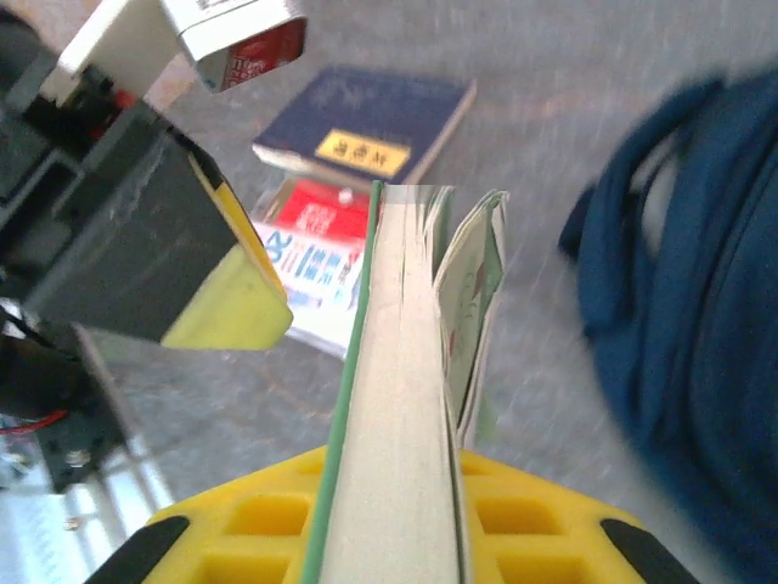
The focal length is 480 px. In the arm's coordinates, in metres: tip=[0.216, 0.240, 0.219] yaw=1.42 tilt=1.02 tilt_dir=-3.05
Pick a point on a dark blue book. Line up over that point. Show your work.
Dark blue book: pixel (365, 121)
Spot straight below the gripper: (531, 524)
Error right in the picture ≈ -0.099 m
Error up in the picture ≈ 0.336 m
Picture right, in the arm's axes = (cos(yaw), sin(yaw)) = (cos(1.42), sin(1.42)) = (0.150, 0.989)
Picture up, in the arm's axes = (-sin(yaw), cos(yaw)) = (-0.989, 0.150)
Move = error right · picture right + error up · picture up = -0.099 · (0.150, 0.989) + 0.336 · (-0.989, 0.150) = (-0.347, -0.048) m
Target = tip + move = (0.216, 0.240) + (-0.347, -0.048) = (-0.131, 0.192) m
Length of the move = √((-0.347)² + (-0.048)²) = 0.350 m
Lined up to begin with (within 0.02 m)? 0.350 ≥ 0.02, so no
